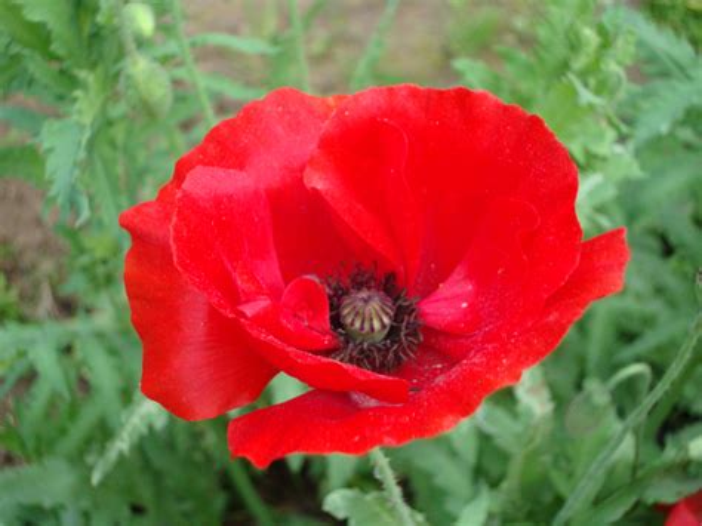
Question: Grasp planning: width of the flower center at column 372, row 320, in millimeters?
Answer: The flower center at column 372, row 320 is roughly 18 millimeters across.

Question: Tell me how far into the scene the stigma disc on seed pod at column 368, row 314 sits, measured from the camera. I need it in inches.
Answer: The estimated depth of the stigma disc on seed pod at column 368, row 314 from the camera is 10.5 inches.

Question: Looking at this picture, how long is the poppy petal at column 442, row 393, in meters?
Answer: In the real world, the longest dimension of the poppy petal at column 442, row 393 is about 0.064 meters.

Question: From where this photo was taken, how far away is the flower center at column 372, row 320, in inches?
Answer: The range from the camera to the flower center at column 372, row 320 is 10.4 inches.

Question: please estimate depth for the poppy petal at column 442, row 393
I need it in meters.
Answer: Along the camera's viewing axis, the poppy petal at column 442, row 393 is 0.227 meters out.

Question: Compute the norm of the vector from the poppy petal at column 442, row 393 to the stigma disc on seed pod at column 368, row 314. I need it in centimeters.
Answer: A string stretched from the poppy petal at column 442, row 393 to the stigma disc on seed pod at column 368, row 314 would measure 4.2 centimeters.

